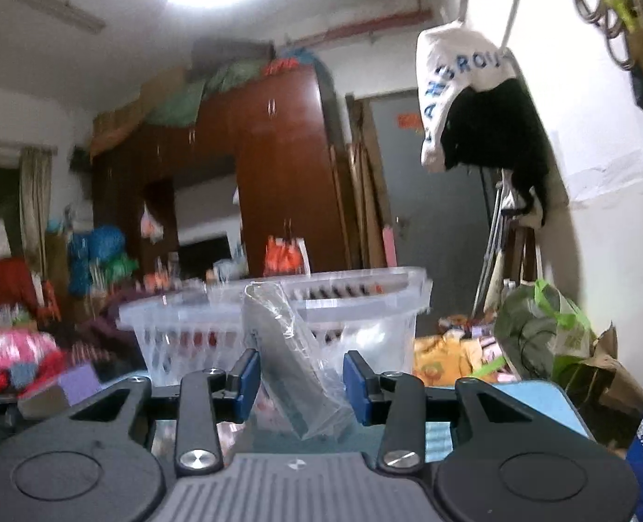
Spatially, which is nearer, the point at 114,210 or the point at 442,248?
the point at 442,248

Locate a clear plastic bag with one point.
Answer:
[295,360]

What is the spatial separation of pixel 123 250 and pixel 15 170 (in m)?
1.685

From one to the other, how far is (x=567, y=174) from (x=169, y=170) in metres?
2.921

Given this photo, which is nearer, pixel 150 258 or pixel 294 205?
pixel 294 205

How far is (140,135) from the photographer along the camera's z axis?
2.883 meters

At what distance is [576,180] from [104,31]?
3.523m

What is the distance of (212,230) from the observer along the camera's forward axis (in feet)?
10.663

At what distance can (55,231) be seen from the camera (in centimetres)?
280.7

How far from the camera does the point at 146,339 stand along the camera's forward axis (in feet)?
0.945

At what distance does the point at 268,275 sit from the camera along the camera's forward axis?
2483mm

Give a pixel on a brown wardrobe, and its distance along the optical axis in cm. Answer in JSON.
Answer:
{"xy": [260, 160], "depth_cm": 253.8}

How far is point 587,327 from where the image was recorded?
2.343ft

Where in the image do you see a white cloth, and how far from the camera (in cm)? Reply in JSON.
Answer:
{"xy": [455, 86], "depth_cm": 101.7}

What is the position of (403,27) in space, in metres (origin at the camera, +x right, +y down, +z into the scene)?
(0.766, -2.104, 2.539)

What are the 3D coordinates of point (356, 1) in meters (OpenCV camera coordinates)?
(0.345, -2.352, 2.470)

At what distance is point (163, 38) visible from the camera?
254.1 cm

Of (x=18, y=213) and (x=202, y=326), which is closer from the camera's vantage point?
(x=202, y=326)

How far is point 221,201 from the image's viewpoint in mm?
3191

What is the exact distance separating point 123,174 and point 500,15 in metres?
3.347
